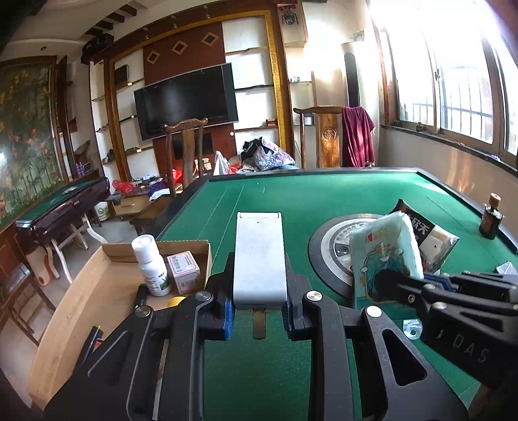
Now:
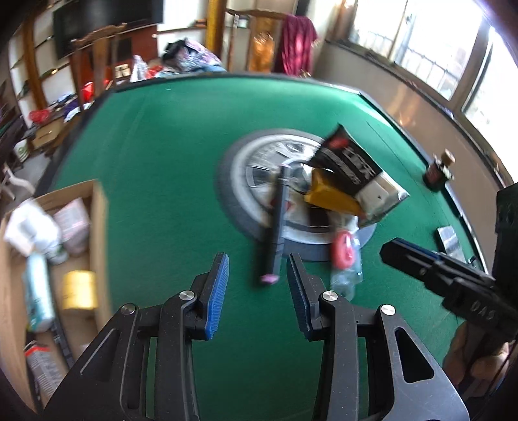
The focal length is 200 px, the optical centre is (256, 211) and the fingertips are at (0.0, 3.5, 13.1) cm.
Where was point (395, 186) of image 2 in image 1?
[447, 234]
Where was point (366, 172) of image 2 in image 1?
[422, 229]
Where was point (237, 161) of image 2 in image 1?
[325, 240]
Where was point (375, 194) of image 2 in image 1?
[431, 245]
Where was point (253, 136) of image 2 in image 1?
[335, 222]
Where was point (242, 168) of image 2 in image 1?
[330, 245]
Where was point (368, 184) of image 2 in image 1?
[425, 238]
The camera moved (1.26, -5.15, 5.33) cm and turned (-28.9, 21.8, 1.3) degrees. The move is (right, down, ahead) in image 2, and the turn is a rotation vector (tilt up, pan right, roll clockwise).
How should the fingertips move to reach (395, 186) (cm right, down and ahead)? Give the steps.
In image 1: (447, 234)
Lens distortion: too large to triangulate
Estimated depth ≈ 18.0 cm
Right of the camera ≈ 15.3 cm
Down from the camera ≈ -2.8 cm
Offset = (right, down, depth) - fingertips = (15.3, -2.8, 18.0) - (0.0, 3.5, 13.1) = (15.3, -6.3, 4.9) cm
Would closing now pinch that exact spot? no
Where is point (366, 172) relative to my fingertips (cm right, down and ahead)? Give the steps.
In image 1: (422, 229)
Lens distortion: too large to triangulate
Estimated depth ≈ 18.9 cm
Right of the camera ≈ 11.9 cm
Down from the camera ≈ -4.2 cm
Offset = (right, down, depth) - fingertips = (11.9, -4.2, 18.9) - (0.0, 3.5, 13.1) = (11.9, -7.7, 5.8) cm
Would closing now pinch that exact spot? no
